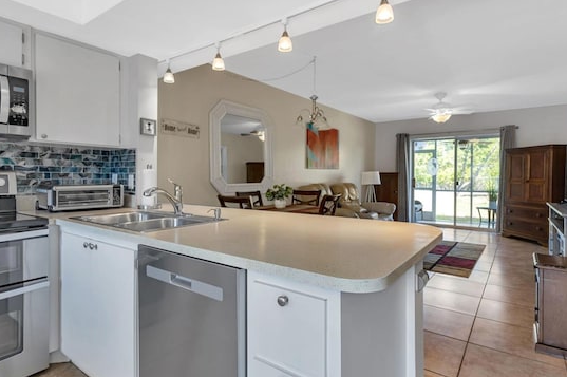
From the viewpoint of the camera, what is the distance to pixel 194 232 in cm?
153

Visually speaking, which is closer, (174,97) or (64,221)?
(64,221)

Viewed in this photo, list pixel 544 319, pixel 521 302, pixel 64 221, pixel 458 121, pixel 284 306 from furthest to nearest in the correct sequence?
pixel 458 121
pixel 521 302
pixel 544 319
pixel 64 221
pixel 284 306

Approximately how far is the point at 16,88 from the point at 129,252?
1.43 metres

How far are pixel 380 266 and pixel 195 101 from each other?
3.22 m

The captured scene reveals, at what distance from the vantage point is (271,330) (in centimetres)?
104

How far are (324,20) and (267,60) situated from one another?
169 cm

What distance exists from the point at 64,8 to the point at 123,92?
27.8 inches

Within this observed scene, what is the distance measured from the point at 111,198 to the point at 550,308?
326 cm

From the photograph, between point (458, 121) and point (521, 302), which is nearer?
point (521, 302)

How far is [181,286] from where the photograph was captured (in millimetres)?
1289

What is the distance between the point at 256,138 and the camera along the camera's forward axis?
460 cm

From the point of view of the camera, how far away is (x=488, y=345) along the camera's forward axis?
2.36m

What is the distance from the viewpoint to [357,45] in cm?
325

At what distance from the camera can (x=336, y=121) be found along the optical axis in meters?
6.61

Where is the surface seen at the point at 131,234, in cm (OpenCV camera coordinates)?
(-70, 21, 147)

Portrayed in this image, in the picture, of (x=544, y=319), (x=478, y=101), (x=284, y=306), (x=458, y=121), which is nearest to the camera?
(x=284, y=306)

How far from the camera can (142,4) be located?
75.4 inches

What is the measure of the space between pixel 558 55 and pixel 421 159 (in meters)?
4.28

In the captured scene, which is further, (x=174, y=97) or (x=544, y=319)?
(x=174, y=97)

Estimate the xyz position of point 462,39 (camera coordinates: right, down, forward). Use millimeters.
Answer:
(1717, -1430, 3131)

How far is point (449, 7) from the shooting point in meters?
2.52

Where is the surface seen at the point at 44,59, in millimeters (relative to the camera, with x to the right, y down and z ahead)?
(-1649, -890, 2183)
